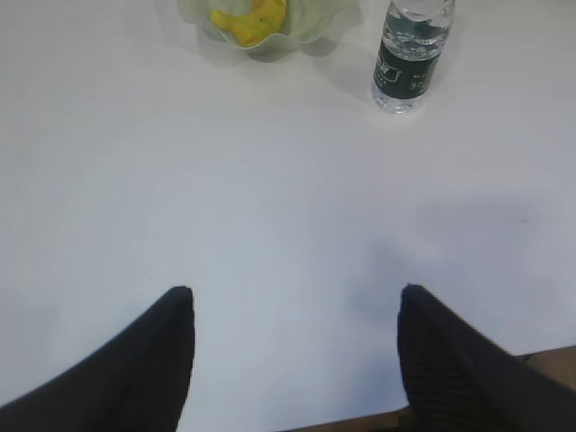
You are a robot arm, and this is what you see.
how far is it the surface at 84,152 to the surface at 279,181
I need it in centimetres. A rough figure will do.
Answer:
~21 centimeters.
Depth comparison between the surface at 84,152 and the surface at 348,285: which is farther?
Answer:
The surface at 84,152.
What's the length of the vector from the surface at 468,135 to the surface at 398,70 (centimetres)? A rough figure will do.
Answer:
~11 centimeters.
Report the depth value at the surface at 115,157. I need it in centimetres. A rough figure will do.
Answer:
~47 centimeters.
Please report the distance between the lens and the surface at 398,70. I need it in centimetres. A rough figure will do.
Answer:
~43 centimeters.
Give me the range from the camera to the surface at 279,181. I need it in centimetres. A rough figure will do.
Answer:
~45 centimeters.
